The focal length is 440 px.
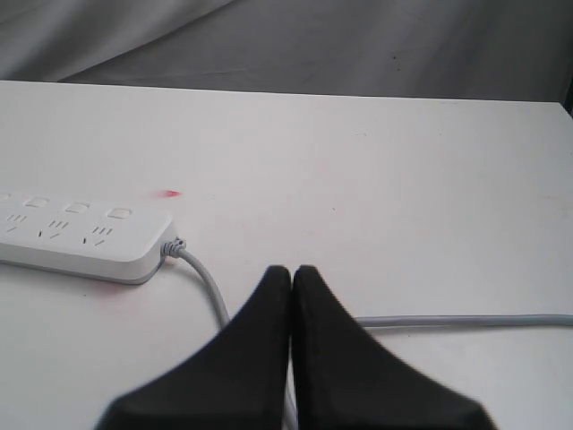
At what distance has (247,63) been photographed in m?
1.21

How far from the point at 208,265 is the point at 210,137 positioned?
0.776 ft

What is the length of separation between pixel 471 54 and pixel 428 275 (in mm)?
959

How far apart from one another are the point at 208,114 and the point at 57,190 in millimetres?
230

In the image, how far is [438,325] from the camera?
323mm

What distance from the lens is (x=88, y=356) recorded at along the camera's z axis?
1.008 feet

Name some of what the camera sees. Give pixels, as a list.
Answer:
- cable [205, 279]

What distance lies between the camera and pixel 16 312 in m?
0.34

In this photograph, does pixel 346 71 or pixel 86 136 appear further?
pixel 346 71

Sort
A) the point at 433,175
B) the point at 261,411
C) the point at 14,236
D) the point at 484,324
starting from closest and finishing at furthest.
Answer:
1. the point at 261,411
2. the point at 484,324
3. the point at 14,236
4. the point at 433,175

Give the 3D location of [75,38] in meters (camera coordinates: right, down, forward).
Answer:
(-0.563, -0.420, 1.195)

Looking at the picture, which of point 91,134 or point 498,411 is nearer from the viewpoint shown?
point 498,411

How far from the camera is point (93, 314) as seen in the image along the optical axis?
0.34 metres

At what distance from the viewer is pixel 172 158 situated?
530 mm

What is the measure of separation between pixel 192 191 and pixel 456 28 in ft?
3.04

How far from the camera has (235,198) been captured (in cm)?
45.8

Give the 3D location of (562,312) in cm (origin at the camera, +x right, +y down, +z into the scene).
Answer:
(20.5, 8.7, 33.0)

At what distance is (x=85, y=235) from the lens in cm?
36.5
